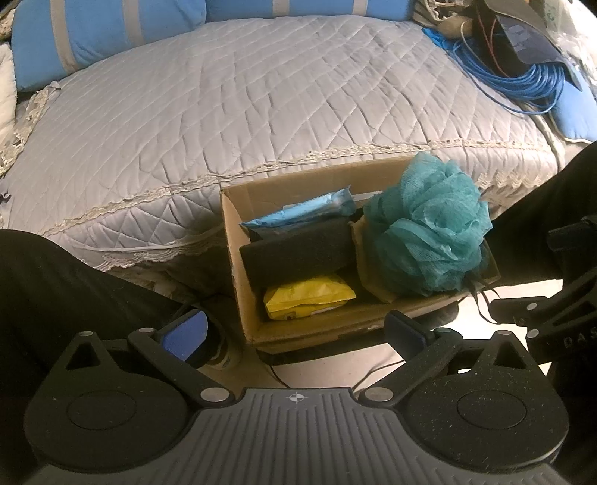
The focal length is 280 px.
the yellow packet at (306, 296) measured width ... 3.3 centimeters
the cardboard box depth estimate ... 24.8 centimeters
longest extent of the yellow packet at (306, 296) ... 8.3 centimeters
the yellow packet at (306, 296) to the black foam block at (298, 253) dist ... 4.1 centimeters
shallower of the blue packet at (302, 213) and the bed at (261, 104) ... the blue packet
